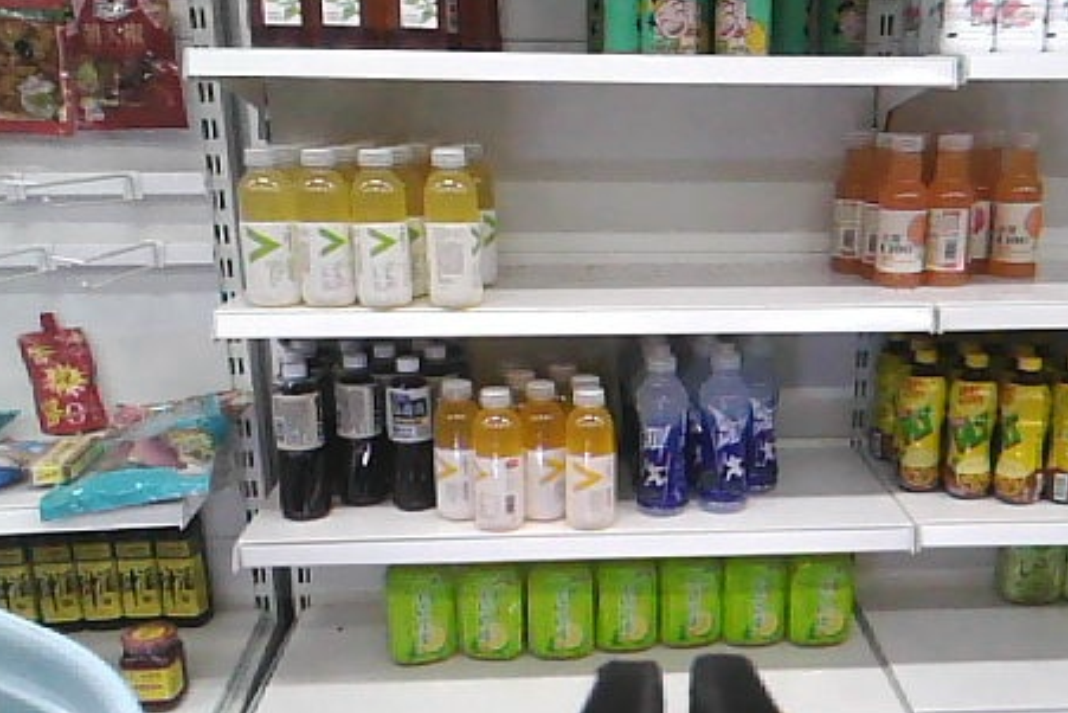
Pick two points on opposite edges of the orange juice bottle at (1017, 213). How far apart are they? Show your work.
True size ≈ 20.0 cm
Opposite edges: (1013, 276), (1023, 132)
Apparent size = √((1023 - 1013)² + (276 - 132)²) = 144 px
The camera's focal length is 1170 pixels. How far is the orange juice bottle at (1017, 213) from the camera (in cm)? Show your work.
Depth = focal length · true size / apparent size = 1170 · 20.0 / 144 = 162.5 cm
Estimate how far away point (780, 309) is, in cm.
144.8
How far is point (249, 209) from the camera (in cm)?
137.3
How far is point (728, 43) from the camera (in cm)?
140.9
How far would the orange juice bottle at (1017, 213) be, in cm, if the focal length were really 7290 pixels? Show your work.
Depth = focal length · true size / apparent size = 7290 · 20.0 / 144 = 1012.5 cm
